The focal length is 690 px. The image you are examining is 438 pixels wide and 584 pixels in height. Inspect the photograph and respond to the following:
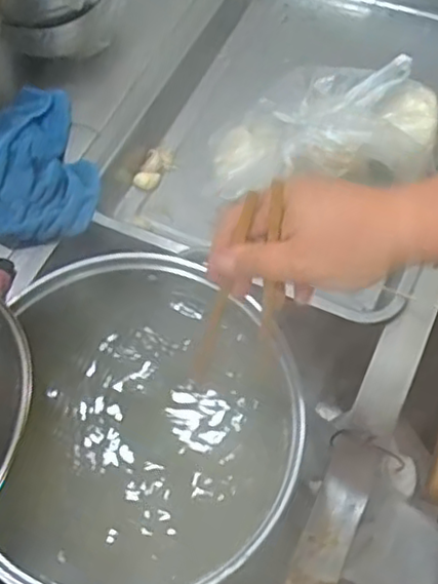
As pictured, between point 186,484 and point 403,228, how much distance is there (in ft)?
0.977

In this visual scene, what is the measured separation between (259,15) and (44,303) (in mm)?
536

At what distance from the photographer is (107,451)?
1.954ft

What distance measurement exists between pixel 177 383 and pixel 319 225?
234mm

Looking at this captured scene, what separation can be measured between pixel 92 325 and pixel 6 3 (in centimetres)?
37.2

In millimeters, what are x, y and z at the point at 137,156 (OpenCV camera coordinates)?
(-91, -153, 775)

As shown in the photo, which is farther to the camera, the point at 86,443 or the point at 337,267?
the point at 86,443

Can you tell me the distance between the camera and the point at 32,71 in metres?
0.823

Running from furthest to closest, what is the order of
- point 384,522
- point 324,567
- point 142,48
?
point 142,48, point 384,522, point 324,567

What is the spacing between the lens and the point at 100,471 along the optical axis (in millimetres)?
592

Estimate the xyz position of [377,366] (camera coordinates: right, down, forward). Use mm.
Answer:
(153, 72, 675)

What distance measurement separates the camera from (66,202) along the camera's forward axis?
0.689m

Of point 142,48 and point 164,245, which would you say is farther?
point 142,48

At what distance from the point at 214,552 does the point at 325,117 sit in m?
0.400

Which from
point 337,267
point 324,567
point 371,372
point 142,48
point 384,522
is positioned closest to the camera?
point 337,267

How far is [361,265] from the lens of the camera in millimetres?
425

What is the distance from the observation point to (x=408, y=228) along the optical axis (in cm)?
41.1

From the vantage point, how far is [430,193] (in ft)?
1.346

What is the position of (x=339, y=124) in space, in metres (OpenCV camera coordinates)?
(0.111, -0.155, 0.643)

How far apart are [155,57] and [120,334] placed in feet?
1.313

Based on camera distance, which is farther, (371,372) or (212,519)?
(371,372)

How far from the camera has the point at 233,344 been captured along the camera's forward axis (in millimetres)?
590

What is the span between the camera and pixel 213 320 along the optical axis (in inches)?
23.30
